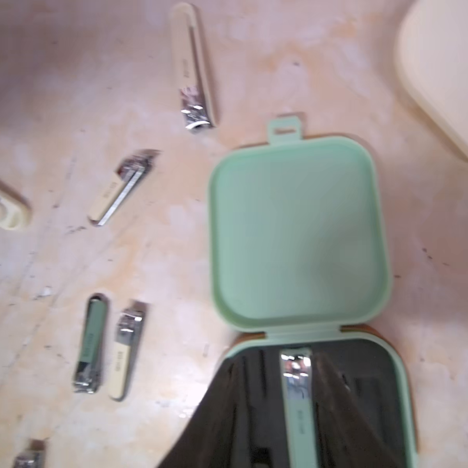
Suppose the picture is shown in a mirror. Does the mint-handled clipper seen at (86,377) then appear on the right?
yes

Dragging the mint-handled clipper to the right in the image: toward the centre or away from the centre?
toward the centre

